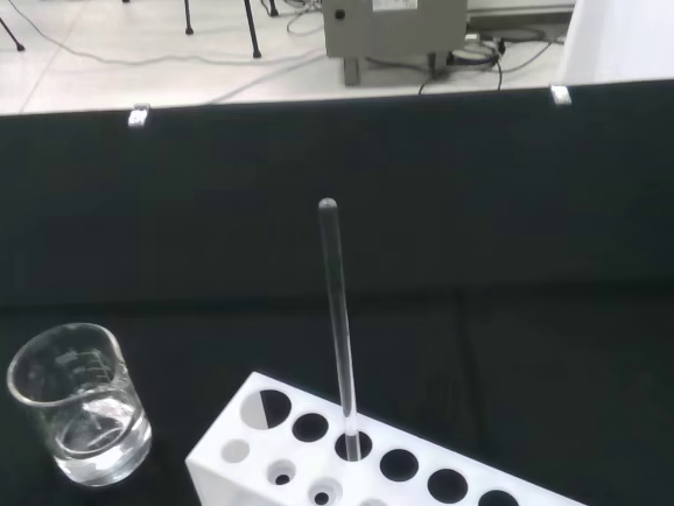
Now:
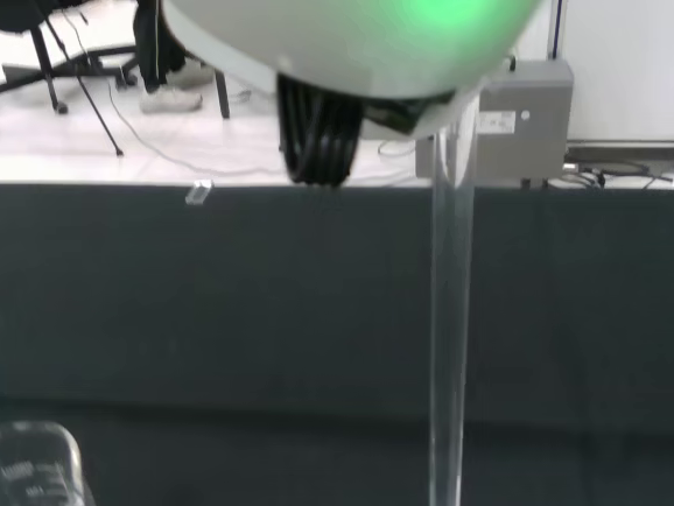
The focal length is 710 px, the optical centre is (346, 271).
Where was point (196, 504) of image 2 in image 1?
[190, 368]
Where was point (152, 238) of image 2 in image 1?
[106, 162]
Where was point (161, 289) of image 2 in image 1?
[125, 208]
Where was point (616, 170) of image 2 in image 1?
[515, 37]
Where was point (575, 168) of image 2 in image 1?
[476, 38]
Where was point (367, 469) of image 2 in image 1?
[309, 332]
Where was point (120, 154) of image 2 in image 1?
[21, 50]
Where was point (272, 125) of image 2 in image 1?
[176, 6]
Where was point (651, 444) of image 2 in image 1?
[504, 294]
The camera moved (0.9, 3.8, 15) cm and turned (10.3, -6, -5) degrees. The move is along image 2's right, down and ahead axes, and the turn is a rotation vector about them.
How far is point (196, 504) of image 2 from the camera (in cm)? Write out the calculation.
Match in image 1: (190, 368)
Lens distortion: small
Without the rotation = (190, 368) rotated by (-10.3, 6, 5) degrees = (248, 488)
Shift in x = 248 - 196 = 52 px
Pixels from centre = 248 - 346 = -98 px
Depth = (focal length × move right - pixels from centre × move ahead) / shift = (710 × 0.9 - (-98) × 15) / 52 = (639 - (-1470)) / 52 = 2109 / 52 = 40.6 cm
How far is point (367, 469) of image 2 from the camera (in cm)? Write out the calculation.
Match in image 1: (309, 332)
Lens distortion: small
Without the rotation = (309, 332) rotated by (-10.3, 6, 5) degrees = (372, 464)
Shift in x = 372 - 367 = 5 px, too small to triangulate
Depth by eye ≈ 42.4 cm
